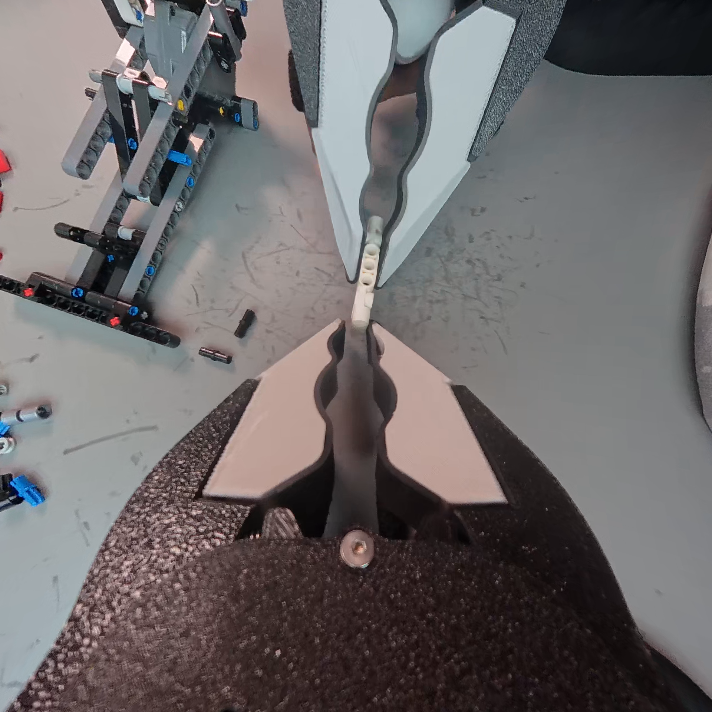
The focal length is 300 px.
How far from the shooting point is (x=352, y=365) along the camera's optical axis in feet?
0.520

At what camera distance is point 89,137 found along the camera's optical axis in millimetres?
144

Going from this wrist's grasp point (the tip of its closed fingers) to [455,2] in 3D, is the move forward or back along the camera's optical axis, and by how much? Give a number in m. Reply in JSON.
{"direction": "back", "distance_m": 0.043}

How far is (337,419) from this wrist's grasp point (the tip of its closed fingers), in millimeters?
48

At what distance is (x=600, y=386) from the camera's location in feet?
0.512

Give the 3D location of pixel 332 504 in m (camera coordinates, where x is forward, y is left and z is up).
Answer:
(0.140, 0.011, -0.070)

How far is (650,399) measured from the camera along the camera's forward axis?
0.154 m

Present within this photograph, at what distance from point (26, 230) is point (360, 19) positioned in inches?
8.44

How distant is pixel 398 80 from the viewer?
14.3 centimetres

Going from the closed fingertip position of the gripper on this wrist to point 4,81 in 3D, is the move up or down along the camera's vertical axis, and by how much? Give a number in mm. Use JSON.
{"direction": "up", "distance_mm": 177}

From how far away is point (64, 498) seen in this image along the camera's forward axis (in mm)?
139

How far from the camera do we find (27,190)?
18.4cm

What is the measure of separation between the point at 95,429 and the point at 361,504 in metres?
0.136

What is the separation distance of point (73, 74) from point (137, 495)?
31.1 centimetres

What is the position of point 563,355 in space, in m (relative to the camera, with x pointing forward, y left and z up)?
(0.161, -0.112, 0.000)

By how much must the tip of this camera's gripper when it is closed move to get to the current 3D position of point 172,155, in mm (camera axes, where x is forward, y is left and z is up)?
(0, 94, 88)

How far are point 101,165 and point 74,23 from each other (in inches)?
5.52

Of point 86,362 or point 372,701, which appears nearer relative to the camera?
point 372,701

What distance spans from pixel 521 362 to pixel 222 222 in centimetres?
19.0

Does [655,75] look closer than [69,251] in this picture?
No

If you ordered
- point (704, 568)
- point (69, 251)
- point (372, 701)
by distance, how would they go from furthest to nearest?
point (69, 251) > point (704, 568) > point (372, 701)

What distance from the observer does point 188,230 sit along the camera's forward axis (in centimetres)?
17.9

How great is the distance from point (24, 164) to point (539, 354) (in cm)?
33.3

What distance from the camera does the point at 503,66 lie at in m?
0.105

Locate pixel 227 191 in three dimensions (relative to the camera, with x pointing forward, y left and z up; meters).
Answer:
(0.186, 0.080, 0.103)

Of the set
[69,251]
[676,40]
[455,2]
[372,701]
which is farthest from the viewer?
[676,40]

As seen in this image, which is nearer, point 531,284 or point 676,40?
point 531,284
